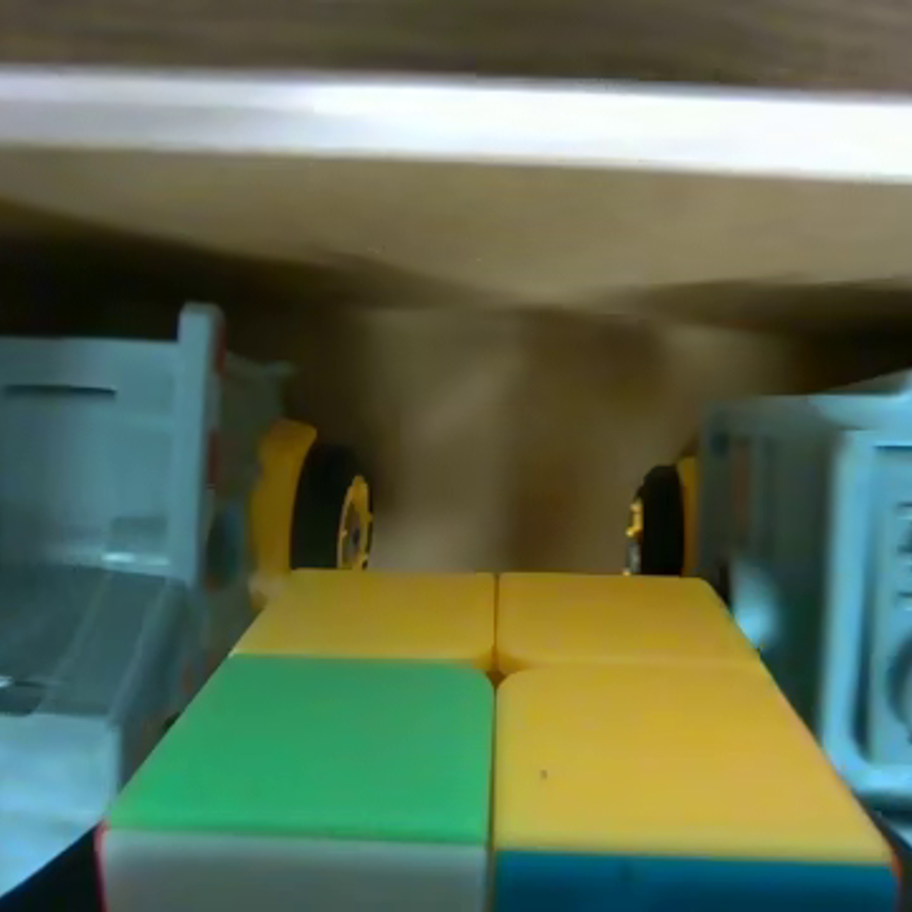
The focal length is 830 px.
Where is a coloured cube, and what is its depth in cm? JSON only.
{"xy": [305, 799], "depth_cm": 6.1}
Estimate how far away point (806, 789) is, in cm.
6.3
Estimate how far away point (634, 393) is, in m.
0.169
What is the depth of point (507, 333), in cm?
17.1
